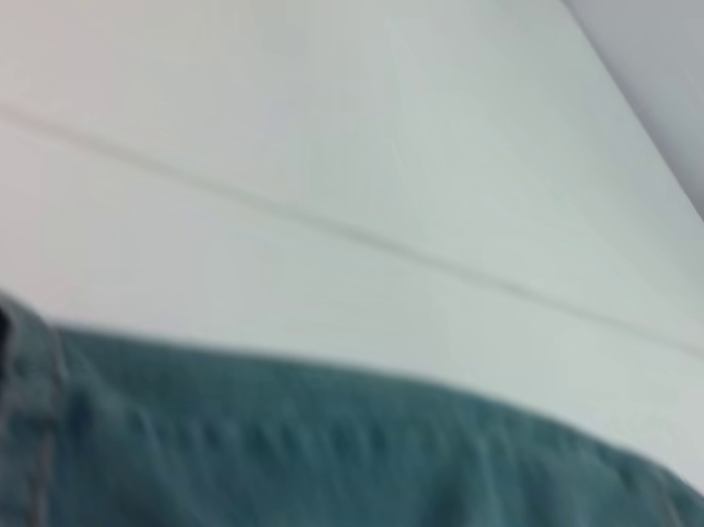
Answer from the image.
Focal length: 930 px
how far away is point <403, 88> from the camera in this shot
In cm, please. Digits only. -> 65.6
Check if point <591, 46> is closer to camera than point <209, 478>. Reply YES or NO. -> NO
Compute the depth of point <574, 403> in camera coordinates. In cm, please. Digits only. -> 52.9
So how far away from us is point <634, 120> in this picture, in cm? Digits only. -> 108.9
